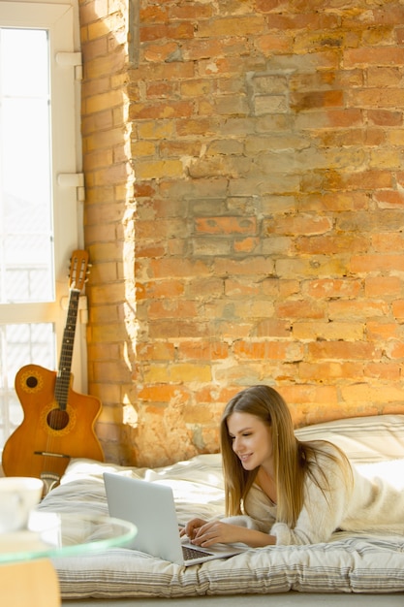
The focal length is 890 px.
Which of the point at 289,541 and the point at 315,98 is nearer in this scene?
the point at 289,541

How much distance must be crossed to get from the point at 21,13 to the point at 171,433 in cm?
220

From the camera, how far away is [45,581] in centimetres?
192

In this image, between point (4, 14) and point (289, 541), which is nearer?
point (289, 541)

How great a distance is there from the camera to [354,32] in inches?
163

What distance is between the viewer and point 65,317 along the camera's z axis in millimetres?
4473

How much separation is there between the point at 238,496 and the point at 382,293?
161 centimetres

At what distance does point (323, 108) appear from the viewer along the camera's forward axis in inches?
163

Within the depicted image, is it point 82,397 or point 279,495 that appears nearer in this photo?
point 279,495

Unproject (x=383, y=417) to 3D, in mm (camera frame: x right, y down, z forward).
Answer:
(832, 523, 4098)

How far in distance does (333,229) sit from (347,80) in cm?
69

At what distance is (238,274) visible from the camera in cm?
416

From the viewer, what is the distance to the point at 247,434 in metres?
2.79

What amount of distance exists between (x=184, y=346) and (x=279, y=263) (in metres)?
0.59

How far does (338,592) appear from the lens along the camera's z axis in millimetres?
2420

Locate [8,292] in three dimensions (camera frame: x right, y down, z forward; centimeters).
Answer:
(-97, -6, 446)

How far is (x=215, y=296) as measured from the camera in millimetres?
4168

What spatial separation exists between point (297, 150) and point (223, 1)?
78cm

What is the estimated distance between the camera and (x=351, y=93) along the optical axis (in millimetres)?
4133

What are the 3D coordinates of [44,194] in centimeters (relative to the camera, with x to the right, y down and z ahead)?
(-80, -55, 453)

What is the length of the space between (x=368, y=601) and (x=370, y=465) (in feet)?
3.57
